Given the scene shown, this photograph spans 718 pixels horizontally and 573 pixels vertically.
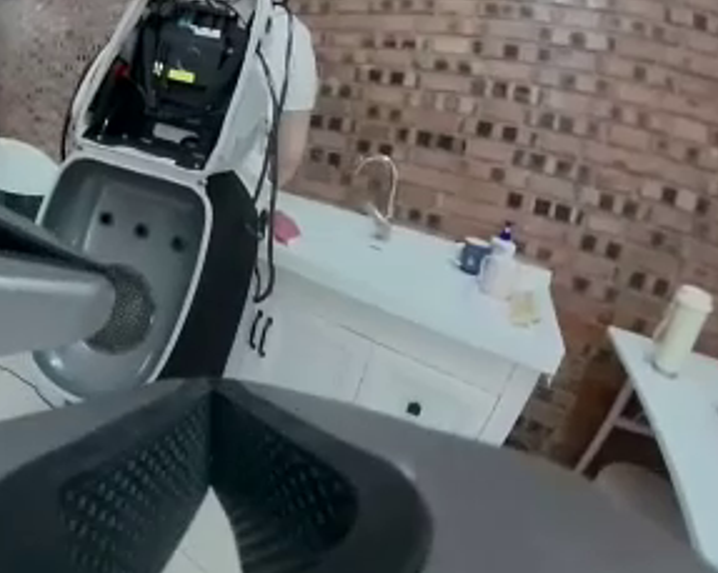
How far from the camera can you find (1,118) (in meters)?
2.31

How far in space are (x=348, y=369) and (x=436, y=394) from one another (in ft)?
0.69

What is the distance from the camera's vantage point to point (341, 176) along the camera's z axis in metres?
1.34

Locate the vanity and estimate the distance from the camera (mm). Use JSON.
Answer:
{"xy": [409, 331], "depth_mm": 886}

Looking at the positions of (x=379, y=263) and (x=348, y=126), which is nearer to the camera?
(x=379, y=263)

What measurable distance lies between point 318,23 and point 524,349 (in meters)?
1.22

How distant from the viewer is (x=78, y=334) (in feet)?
0.39

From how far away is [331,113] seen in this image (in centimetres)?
128.2

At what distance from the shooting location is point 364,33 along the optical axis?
1152 mm

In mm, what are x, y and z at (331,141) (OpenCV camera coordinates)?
(-80, -515, 1312)

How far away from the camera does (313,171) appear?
1.37 m

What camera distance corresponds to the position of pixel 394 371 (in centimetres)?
92.7

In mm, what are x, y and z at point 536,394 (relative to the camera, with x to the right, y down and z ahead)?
(579, 355, 1291)

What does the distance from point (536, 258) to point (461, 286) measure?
0.32 m

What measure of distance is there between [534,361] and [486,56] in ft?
2.85

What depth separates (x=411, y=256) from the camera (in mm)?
1176

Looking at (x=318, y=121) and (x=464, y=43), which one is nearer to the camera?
(x=464, y=43)

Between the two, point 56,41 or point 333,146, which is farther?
point 56,41
